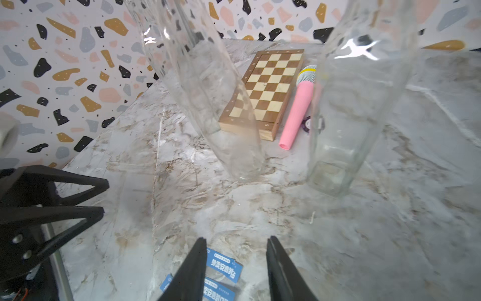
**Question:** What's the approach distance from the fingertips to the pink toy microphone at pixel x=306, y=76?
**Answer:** Approx. 287 millimeters

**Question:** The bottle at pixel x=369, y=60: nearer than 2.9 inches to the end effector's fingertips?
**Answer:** Nope

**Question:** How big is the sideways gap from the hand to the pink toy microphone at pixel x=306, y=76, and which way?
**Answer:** Right 131 millimeters

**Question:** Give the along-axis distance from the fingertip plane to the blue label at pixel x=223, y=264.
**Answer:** Approx. 84 millimeters

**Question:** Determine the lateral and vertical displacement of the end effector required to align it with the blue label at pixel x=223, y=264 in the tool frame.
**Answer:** Left 21 millimeters, down 154 millimeters

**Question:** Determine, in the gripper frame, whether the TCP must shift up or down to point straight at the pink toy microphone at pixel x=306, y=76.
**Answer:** Up

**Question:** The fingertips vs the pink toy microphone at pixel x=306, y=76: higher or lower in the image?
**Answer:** Lower

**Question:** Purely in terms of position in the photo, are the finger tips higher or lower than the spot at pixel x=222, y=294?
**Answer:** Higher

